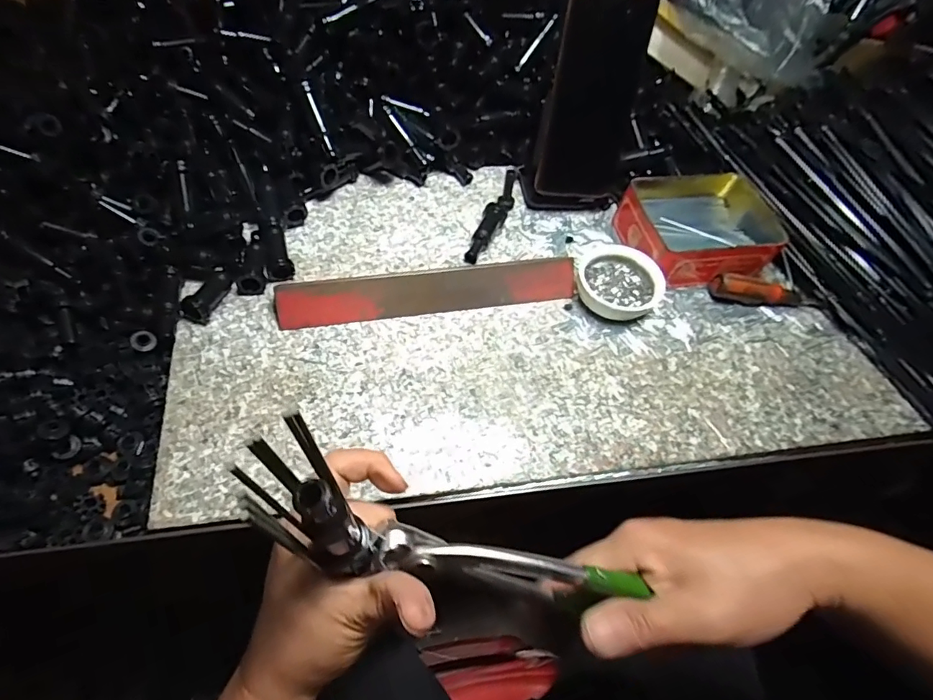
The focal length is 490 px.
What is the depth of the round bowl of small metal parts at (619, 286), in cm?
42.9
